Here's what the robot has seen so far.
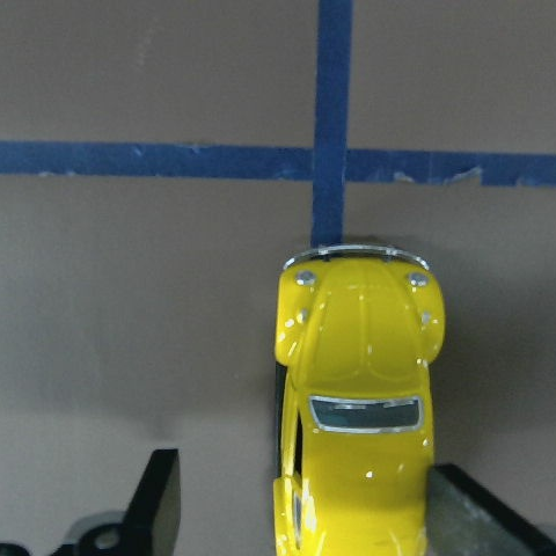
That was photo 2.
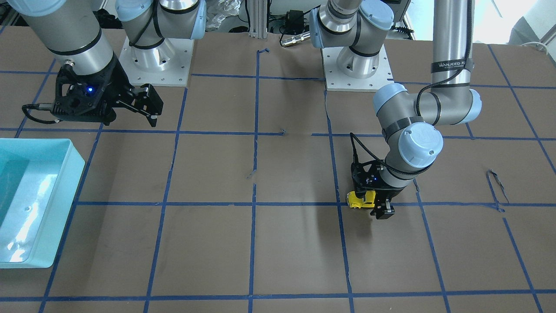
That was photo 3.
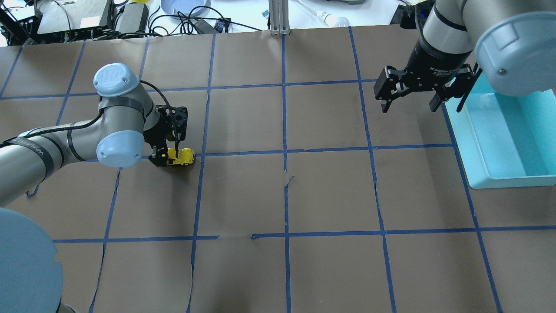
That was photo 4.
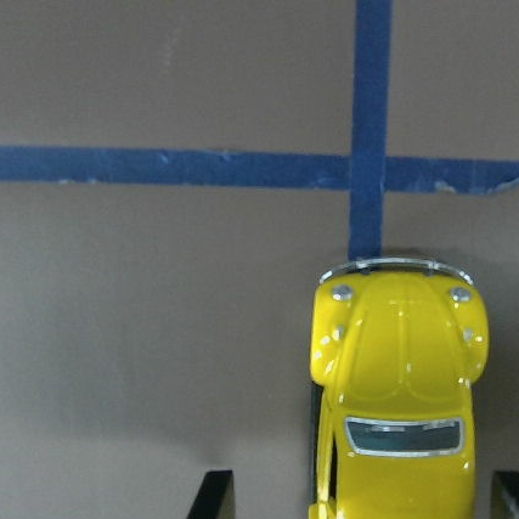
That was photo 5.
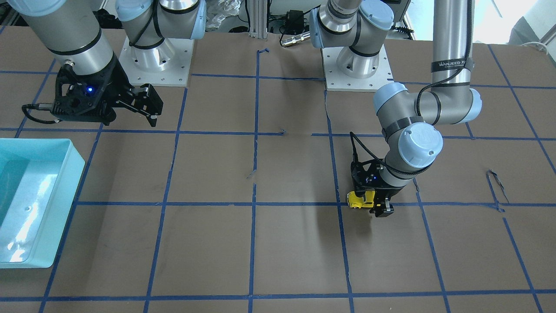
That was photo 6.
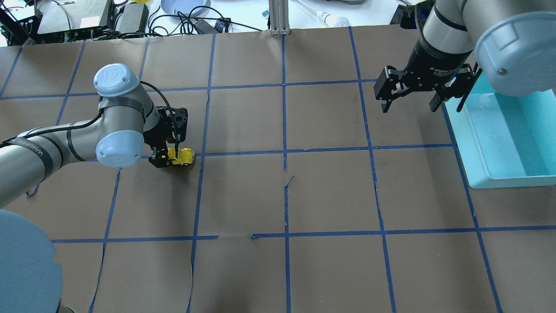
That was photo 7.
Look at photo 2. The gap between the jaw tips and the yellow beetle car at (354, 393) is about 35mm.
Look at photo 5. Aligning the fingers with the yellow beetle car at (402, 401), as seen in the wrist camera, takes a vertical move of 32mm up.
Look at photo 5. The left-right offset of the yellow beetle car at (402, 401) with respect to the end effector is 10mm to the right.
